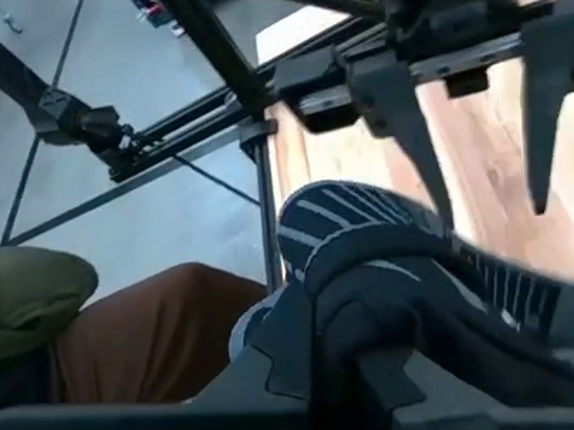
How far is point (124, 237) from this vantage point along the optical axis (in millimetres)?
1963

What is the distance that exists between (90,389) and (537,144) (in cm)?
75.7

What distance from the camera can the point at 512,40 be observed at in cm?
21.3

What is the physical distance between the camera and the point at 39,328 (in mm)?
755

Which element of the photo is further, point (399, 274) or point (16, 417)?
point (399, 274)

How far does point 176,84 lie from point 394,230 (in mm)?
2369

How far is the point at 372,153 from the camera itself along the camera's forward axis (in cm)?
53.6

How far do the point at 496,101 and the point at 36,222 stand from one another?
2.505 meters

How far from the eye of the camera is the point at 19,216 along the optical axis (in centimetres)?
257.6

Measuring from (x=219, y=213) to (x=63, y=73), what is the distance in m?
2.153

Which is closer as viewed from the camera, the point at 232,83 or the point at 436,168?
the point at 436,168

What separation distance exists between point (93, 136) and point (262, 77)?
0.268 metres

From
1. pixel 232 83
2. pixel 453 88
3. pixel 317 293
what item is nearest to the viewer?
pixel 317 293

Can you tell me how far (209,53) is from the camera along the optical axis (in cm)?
58.7

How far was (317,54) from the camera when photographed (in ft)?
0.803

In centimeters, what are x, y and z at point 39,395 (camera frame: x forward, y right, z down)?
(69.5, -39.0, 28.3)

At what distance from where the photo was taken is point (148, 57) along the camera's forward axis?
8.560 ft

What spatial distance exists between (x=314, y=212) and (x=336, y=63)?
5.68 inches

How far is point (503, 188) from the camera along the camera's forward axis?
1.436ft

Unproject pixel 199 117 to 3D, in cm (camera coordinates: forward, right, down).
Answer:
(73.8, -14.1, -15.7)

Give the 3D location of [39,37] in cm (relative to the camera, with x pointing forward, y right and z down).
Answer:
(366.3, -200.4, -143.5)

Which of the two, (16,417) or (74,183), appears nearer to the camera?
(16,417)

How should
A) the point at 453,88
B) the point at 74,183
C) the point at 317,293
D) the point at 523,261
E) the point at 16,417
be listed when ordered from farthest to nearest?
the point at 74,183 → the point at 523,261 → the point at 453,88 → the point at 317,293 → the point at 16,417
